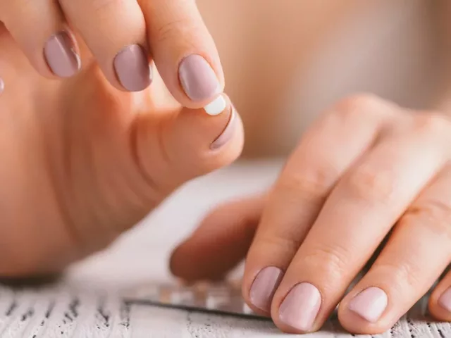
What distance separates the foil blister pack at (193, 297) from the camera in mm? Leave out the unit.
273

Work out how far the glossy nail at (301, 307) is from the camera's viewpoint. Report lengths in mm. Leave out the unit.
242

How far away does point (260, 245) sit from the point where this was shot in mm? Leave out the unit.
267

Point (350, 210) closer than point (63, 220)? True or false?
True.

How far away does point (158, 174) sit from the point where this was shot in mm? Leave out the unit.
284

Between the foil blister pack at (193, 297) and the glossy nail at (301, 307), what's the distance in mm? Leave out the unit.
44

